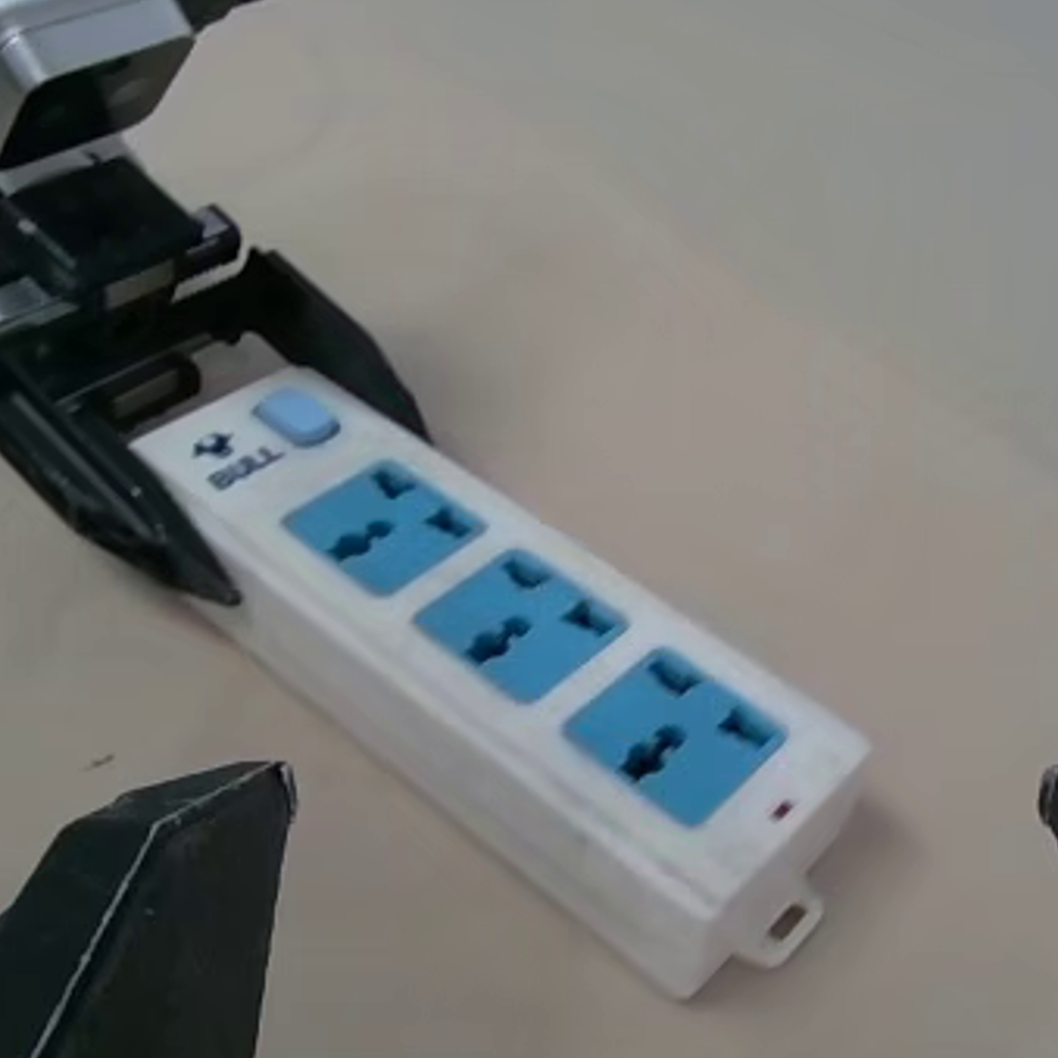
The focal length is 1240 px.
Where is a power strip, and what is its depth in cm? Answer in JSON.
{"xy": [663, 784], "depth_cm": 24.0}
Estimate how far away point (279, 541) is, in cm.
27.4
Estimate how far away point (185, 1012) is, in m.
0.077
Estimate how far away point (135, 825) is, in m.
0.078
